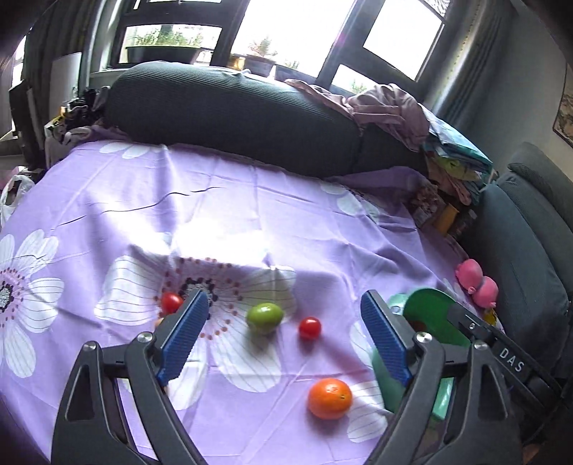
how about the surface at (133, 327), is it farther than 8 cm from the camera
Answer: Yes.
